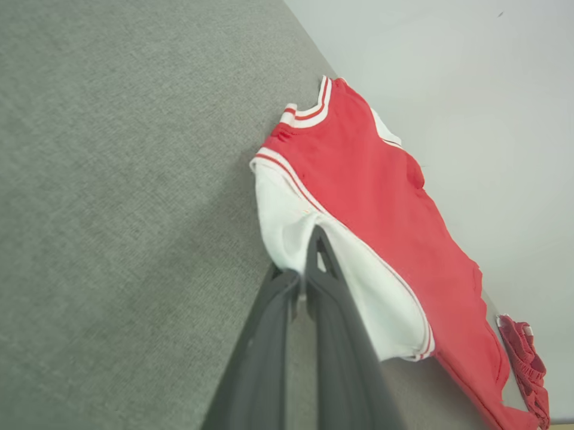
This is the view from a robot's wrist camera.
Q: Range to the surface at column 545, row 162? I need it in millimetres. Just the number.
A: 567
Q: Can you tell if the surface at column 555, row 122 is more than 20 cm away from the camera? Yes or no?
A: Yes
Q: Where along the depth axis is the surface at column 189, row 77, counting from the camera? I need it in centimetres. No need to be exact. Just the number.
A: 19
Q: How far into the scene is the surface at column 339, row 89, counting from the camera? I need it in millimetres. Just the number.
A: 360
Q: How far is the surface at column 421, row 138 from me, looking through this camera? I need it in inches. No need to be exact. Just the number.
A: 25
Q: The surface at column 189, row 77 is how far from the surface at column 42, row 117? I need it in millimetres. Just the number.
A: 89
